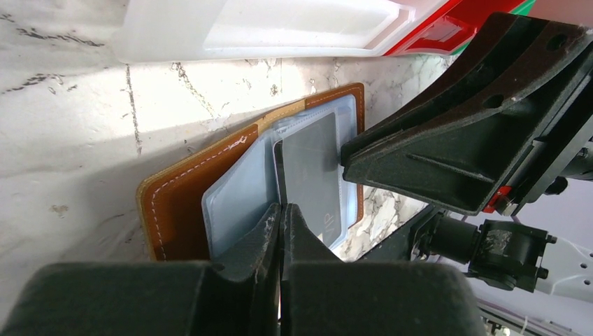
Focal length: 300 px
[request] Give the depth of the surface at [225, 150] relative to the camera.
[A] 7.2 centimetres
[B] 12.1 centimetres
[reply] B
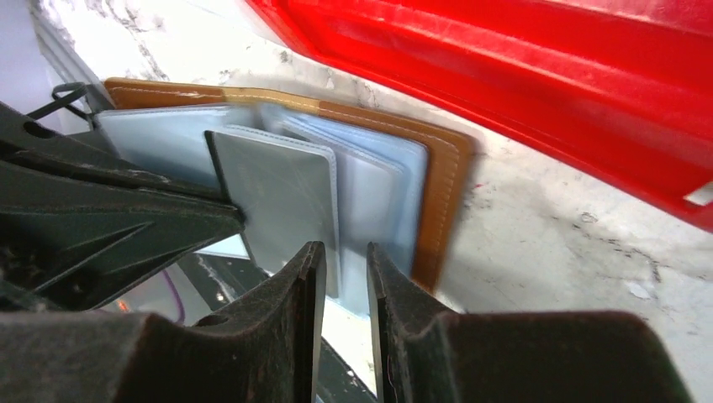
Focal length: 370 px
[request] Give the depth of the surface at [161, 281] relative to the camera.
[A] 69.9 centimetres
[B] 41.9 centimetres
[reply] B
